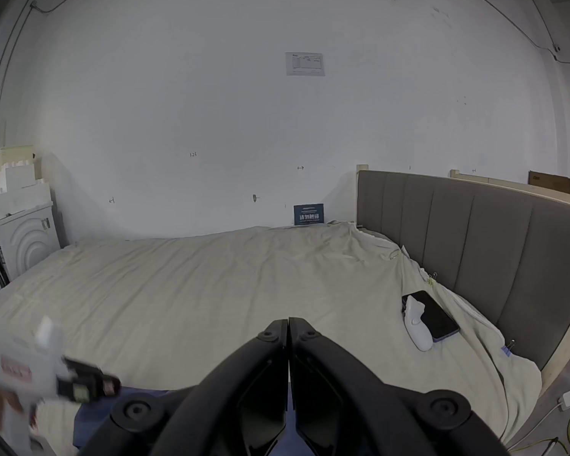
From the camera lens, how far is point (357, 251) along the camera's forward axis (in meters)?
0.767

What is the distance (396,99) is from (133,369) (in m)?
1.682

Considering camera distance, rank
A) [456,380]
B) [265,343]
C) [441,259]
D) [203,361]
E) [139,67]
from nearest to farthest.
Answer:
[265,343] < [456,380] < [203,361] < [441,259] < [139,67]

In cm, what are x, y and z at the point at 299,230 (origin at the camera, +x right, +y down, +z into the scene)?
(7.6, 1.3, 111.6)

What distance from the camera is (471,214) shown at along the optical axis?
37.6cm

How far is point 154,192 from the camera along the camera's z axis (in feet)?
3.760

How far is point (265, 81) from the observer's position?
1031 millimetres

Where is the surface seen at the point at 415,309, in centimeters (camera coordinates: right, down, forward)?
(27.8, 17.5, 38.6)

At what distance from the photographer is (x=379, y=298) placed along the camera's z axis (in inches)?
19.23

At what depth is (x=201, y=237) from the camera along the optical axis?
111.1 cm

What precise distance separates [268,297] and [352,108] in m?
1.125

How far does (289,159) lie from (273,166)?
0.327ft

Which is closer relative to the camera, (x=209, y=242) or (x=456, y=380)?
(x=456, y=380)

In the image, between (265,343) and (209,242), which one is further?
(209,242)

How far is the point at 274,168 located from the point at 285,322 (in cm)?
113.4

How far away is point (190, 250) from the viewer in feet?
3.045

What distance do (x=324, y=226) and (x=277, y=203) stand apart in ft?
0.964

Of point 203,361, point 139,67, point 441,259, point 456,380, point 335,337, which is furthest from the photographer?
point 139,67

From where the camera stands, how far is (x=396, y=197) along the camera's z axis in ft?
2.394

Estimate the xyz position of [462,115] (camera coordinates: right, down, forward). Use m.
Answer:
(1.332, -0.850, 1.117)

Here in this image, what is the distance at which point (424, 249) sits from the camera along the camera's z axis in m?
0.567

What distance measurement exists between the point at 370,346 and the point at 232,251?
26.34 inches

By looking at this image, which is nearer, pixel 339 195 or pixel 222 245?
pixel 222 245
